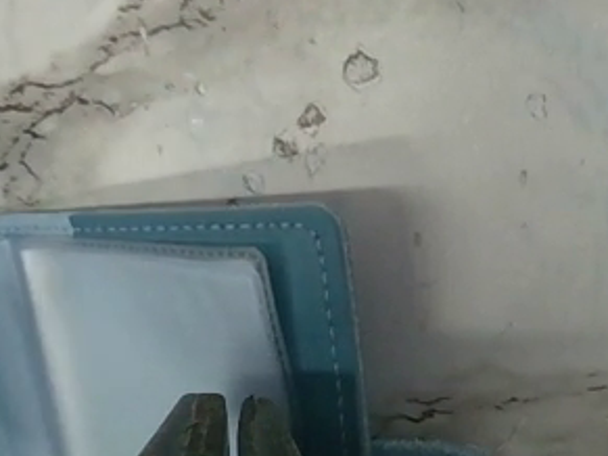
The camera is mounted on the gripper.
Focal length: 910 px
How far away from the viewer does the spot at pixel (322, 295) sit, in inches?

5.8 inches

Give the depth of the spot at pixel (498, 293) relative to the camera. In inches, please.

6.0 inches

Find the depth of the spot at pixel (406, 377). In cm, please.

16.1 centimeters

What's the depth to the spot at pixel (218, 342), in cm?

15.5 centimeters

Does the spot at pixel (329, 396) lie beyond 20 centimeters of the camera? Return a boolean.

false

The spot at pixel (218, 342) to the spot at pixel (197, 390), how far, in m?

0.011 meters

